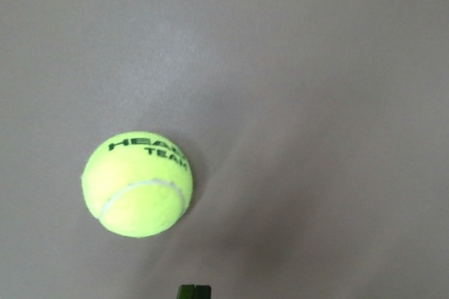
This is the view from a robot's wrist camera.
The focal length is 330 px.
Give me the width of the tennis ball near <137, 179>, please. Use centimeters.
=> Roughly 6 cm.
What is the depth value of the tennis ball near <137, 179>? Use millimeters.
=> 181 mm.
